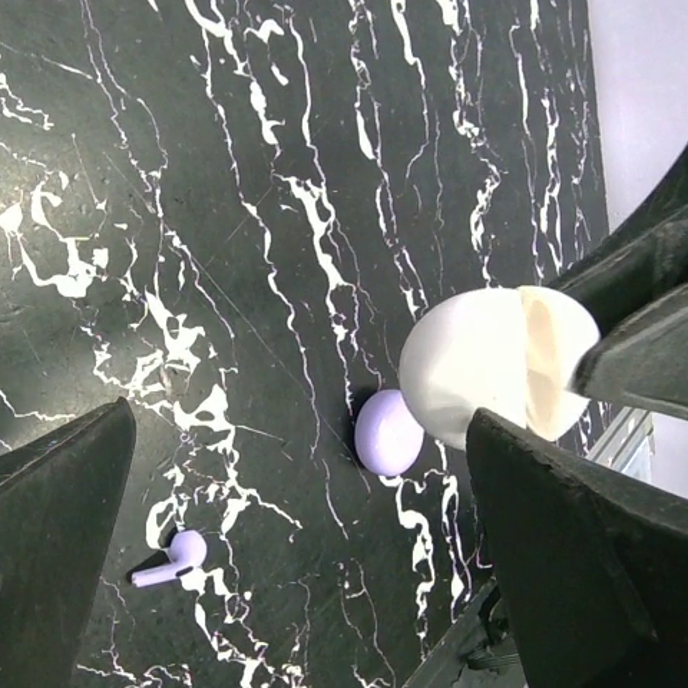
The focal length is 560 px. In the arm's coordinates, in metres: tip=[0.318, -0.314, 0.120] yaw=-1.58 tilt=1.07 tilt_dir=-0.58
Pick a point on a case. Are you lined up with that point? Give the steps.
Case: pixel (479, 366)
Where the gripper would land if lowered vertically: (118, 386)
Offset right in the image ≈ 0.023 m
Offset up in the image ≈ 0.015 m
Image right, in the arm's axes = (cos(yaw), sin(yaw)) = (cos(-1.58), sin(-1.58)) = (-0.009, -1.000)
Image up, in the arm's axes = (-sin(yaw), cos(yaw)) = (1.000, -0.009)
Move = offset right * image right + offset up * image up = 0.023 * (-0.009, -1.000) + 0.015 * (1.000, -0.009) = (0.015, -0.023) m
New position = tip + move = (0.318, -0.314) + (0.015, -0.023) = (0.333, -0.337) m
Distance to move = sqrt(0.015^2 + (-0.023)^2) = 0.027 m
Lined up (within 0.02 m)? 0.027 >= 0.02, so no
